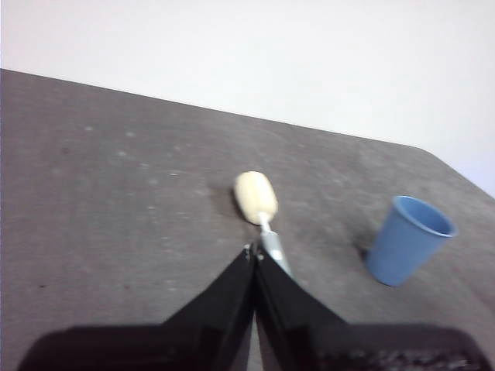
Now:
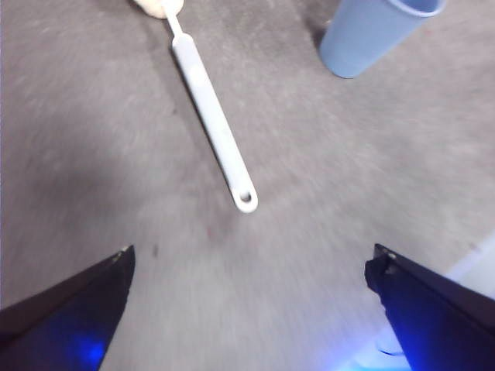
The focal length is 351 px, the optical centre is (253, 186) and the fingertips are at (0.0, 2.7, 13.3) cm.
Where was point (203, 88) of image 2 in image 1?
[281, 261]
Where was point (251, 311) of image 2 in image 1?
out of view
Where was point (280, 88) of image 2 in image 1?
[335, 280]
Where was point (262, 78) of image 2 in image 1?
[321, 270]
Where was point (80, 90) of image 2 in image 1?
[199, 250]
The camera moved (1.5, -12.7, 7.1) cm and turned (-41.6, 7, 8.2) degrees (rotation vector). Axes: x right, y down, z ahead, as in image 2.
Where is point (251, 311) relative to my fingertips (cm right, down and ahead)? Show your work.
Same point in image 1: out of view, so can't triangulate
Depth by eye ≈ 26.7 cm
Right of the camera = (x - centre x) × depth / focal length = (251 - 253) × 26.7 / 351 = -0.2 cm
Down from the camera = (y - centre y) × depth / focal length = (311 - 186) × 26.7 / 351 = 9.5 cm
From the fingertips = (right, down, depth) - fingertips = (-0.2, 9.5, 26.7) - (0.0, 2.7, 13.3) = (-0.2, 6.8, 13.4) cm
Between the fingers? no
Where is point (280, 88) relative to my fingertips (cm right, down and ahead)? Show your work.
Same point in image 1: (335, 280)
Lens distortion: small
Corrected for the turn = (335, 280) rotated by (41.6, -7, -8.2) degrees = (288, 1)
Parallax in y = 1 - 88 = -87 px
Pixels from centre = 1 - 186 = -185 px
Depth = (focal length × move down - pixels from centre × move ahead) / parallax = (351 × (-12.7) - (-185) × 7.1) / (-87) = (-4457.7 - (-1313.5)) / (-87) = -3144.2 / (-87) = 36.1 cm
Right of the camera = (x - centre x) × depth / focal length = (280 - 253) × 36.1 / 351 = 2.8 cm
Down from the camera = (y - centre y) × depth / focal length = (88 - 186) × 36.1 / 351 = -10.1 cm
From the fingertips = (right, down, depth) - fingertips = (2.8, -10.1, 36.1) - (0.0, 2.7, 13.3) = (2.8, -12.8, 22.8) cm
Between the fingers? no
